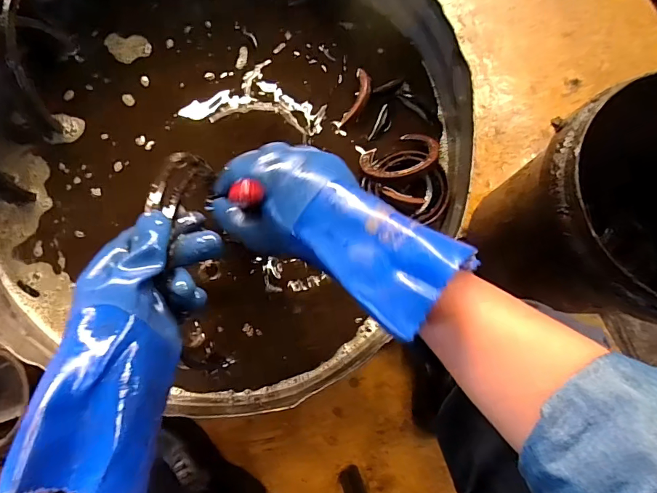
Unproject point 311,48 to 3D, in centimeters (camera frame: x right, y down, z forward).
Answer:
(-2.2, -24.9, 53.1)

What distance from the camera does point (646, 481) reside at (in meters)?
0.226

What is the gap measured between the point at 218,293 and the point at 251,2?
0.376 m

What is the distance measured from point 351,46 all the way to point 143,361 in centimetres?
44.1

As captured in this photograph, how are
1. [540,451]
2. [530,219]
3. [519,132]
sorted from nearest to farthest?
[540,451] → [530,219] → [519,132]

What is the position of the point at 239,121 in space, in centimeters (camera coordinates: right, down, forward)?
(-10.7, -14.9, 49.8)

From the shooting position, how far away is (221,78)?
0.517 m

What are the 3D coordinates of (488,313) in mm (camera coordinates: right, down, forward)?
(105, 44, 288)

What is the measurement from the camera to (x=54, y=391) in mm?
240

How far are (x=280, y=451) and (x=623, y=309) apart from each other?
1.767 ft

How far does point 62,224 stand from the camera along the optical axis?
462mm

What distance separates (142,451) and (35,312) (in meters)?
0.260

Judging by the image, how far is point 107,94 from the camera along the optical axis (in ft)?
1.650

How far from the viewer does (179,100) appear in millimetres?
507

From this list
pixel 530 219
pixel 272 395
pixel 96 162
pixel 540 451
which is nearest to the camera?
pixel 540 451

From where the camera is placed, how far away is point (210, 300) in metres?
0.451

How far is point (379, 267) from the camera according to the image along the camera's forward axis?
0.283 metres

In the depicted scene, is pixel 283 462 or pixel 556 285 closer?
pixel 556 285

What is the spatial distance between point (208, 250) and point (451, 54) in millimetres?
339

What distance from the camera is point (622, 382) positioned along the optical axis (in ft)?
0.822

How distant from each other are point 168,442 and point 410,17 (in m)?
0.684

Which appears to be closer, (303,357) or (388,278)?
(388,278)
